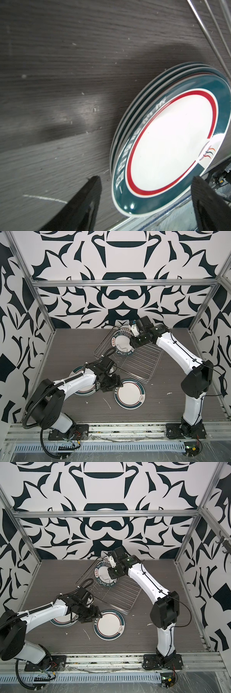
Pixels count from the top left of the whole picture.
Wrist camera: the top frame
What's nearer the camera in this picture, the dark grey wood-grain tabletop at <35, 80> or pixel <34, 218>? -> the dark grey wood-grain tabletop at <35, 80>
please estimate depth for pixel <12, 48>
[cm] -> roughly 9.0 cm
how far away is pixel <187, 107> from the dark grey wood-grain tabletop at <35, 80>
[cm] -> roughly 14.2 cm
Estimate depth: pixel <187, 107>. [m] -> roughly 0.138 m
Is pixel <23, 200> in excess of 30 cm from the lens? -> no
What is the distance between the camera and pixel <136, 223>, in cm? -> roughly 24.9 cm
